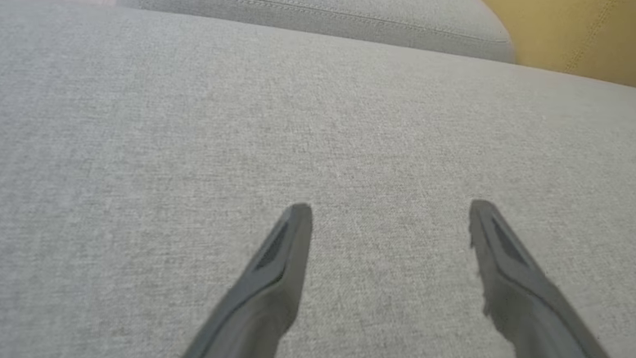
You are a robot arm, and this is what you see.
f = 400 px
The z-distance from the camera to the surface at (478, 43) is 0.562 metres.
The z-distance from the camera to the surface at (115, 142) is 0.193 metres.
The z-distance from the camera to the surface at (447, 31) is 0.543 metres.
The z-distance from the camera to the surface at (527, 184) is 0.215 metres.
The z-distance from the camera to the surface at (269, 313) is 0.079 metres.
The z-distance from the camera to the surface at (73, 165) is 0.179 metres.
